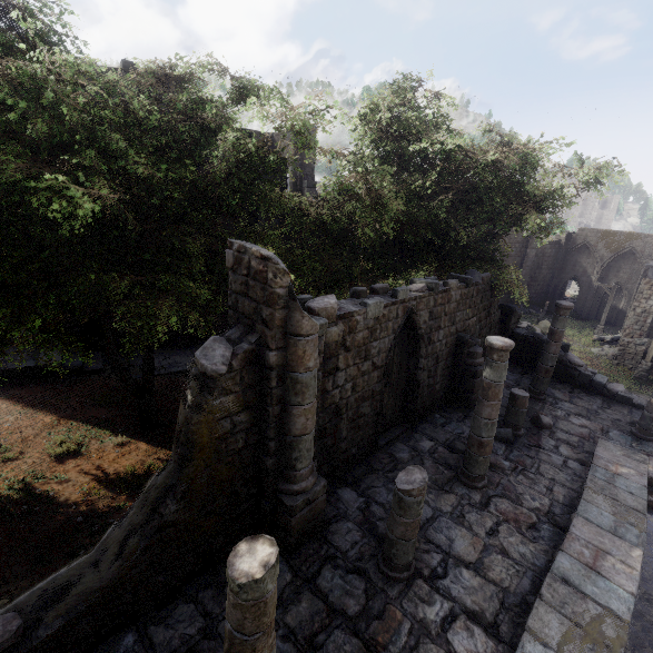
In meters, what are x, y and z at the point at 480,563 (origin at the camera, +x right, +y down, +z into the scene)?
(3.13, 4.83, 7.30)

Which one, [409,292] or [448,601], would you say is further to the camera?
[409,292]

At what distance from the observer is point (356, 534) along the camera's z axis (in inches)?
306

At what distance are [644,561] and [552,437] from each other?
4245mm

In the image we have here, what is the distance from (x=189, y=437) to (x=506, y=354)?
690 cm

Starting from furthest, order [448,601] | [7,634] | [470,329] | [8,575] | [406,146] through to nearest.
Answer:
[470,329], [406,146], [8,575], [448,601], [7,634]

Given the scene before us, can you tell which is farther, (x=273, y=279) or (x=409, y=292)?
(x=409, y=292)

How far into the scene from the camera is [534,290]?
4122 cm

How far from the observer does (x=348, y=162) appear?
1490 centimetres

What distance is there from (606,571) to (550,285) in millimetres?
41270

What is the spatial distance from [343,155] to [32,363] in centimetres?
1550

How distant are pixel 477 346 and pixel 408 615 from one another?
9.23 metres

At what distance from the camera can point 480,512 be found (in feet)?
27.9

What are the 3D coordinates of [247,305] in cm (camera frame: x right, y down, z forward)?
(-133, -36, 603)

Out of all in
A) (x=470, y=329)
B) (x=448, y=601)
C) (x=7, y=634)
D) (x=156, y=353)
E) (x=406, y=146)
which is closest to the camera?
(x=7, y=634)

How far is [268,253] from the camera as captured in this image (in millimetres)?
5620

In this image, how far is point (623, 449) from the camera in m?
11.0

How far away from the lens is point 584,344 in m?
27.9

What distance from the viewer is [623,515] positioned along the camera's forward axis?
27.3 ft

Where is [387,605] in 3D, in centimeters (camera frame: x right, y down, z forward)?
(110, 499, 644)

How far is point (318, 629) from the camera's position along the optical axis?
238 inches

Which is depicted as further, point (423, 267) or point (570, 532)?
point (423, 267)

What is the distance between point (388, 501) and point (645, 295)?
2801 centimetres
